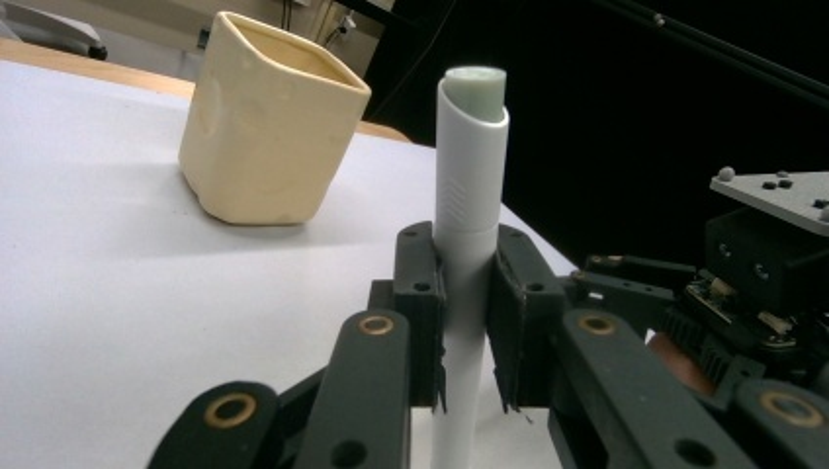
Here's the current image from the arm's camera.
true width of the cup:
4 inches
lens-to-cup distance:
9 inches
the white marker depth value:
3 inches
